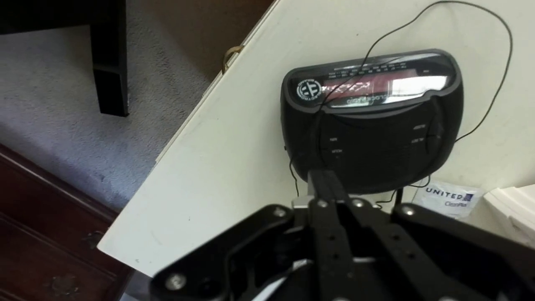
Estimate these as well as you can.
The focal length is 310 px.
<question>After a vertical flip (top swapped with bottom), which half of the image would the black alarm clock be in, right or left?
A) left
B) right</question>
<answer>B) right</answer>
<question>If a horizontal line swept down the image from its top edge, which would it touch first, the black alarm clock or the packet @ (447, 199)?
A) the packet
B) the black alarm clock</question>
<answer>B) the black alarm clock</answer>
